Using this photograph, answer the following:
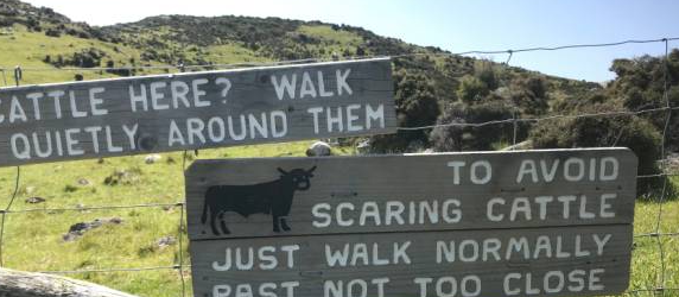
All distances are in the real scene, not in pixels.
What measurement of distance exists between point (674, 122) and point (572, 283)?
44.5 ft

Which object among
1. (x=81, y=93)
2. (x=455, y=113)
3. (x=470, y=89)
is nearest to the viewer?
(x=81, y=93)

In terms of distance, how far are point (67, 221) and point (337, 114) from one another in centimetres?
1180

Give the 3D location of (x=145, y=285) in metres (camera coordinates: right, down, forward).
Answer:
(-2.58, 1.82, 7.47)

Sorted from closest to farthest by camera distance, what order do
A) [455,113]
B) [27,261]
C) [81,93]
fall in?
[81,93], [27,261], [455,113]

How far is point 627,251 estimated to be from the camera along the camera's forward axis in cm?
314

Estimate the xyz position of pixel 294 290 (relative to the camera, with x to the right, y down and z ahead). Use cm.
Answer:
(-23, 73, 291)

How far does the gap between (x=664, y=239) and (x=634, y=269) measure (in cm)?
138

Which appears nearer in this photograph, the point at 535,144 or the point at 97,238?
the point at 97,238

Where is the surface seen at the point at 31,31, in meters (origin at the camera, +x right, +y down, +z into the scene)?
(-38.05, -14.44, 69.67)

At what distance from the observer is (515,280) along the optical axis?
306cm

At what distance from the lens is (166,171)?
1877 cm

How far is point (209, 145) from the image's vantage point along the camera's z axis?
279 cm

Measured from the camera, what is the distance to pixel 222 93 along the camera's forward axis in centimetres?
278

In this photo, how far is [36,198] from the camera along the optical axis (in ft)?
49.1

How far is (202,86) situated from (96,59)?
6175 centimetres

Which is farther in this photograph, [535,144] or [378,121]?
[535,144]

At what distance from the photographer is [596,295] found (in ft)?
10.4

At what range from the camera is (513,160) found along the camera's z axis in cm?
299

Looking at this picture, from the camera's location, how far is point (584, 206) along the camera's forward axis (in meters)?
3.04

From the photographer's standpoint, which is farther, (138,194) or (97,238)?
(138,194)

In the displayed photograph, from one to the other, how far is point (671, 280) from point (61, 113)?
14.6 feet

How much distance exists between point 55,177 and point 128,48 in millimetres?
63159
